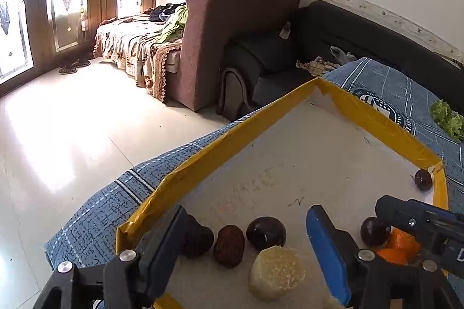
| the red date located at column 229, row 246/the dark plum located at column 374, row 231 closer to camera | The red date. |
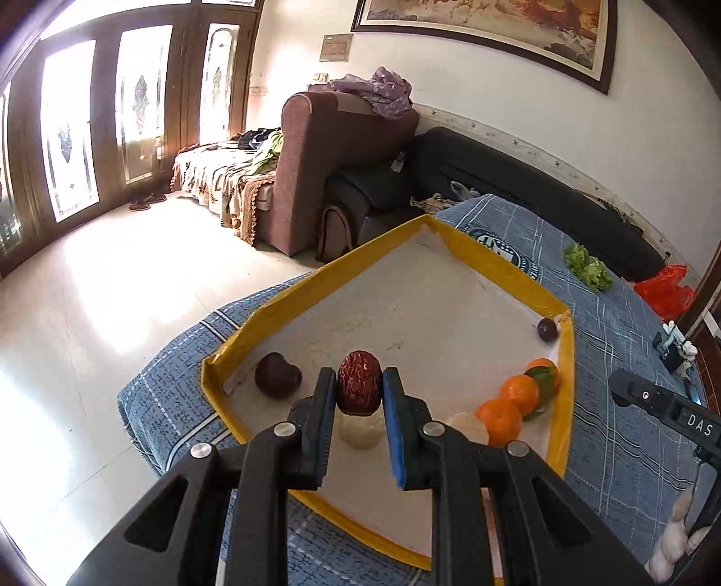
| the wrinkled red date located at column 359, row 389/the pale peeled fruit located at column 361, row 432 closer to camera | The wrinkled red date. |
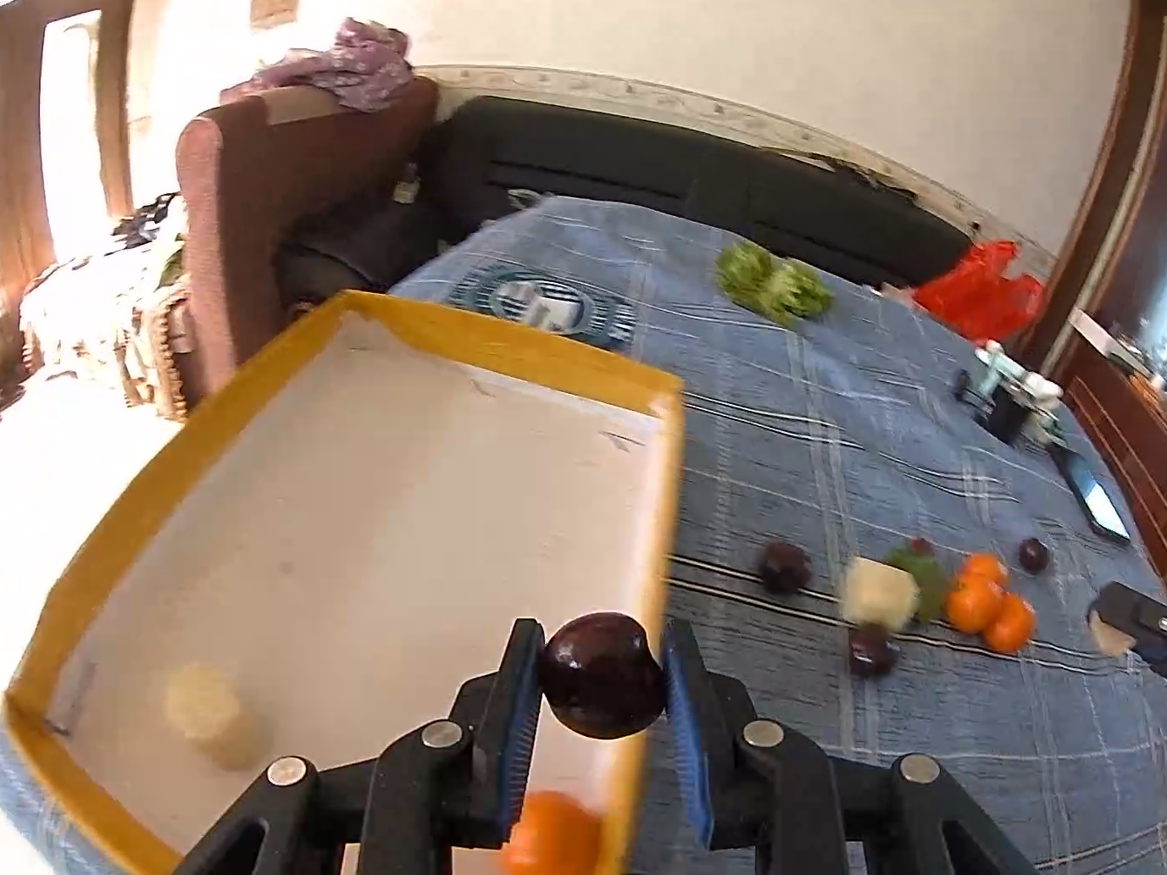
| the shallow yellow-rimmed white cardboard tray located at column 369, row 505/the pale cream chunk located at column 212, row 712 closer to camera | The pale cream chunk. |
